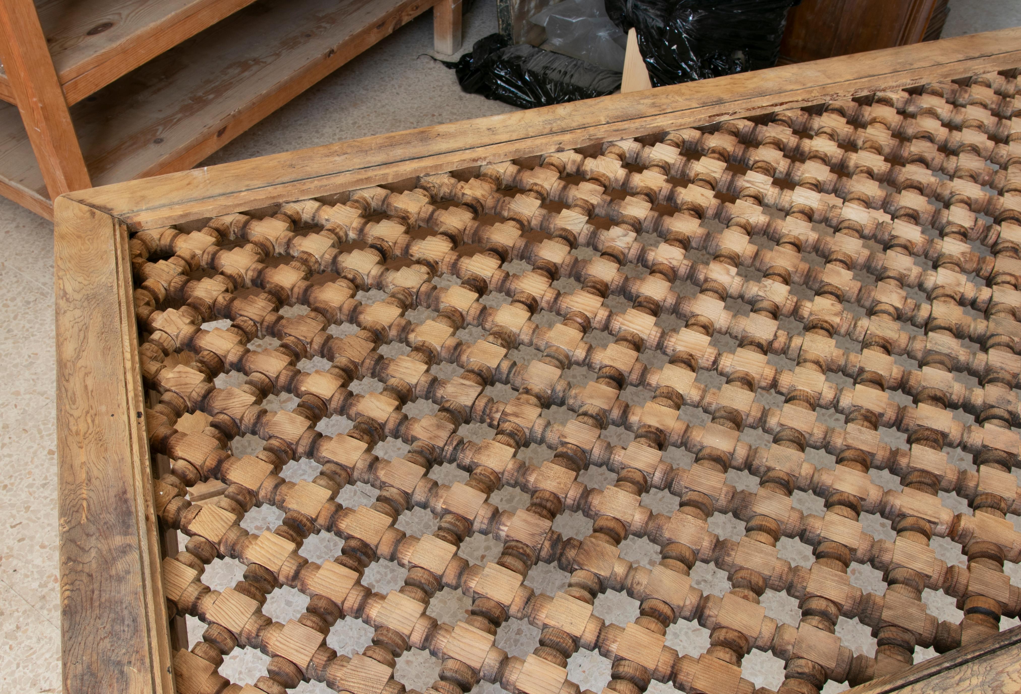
> How much distance separates the camera from the black plastic garbage bag seen at (530,75)?
Approximately 10.2 feet.
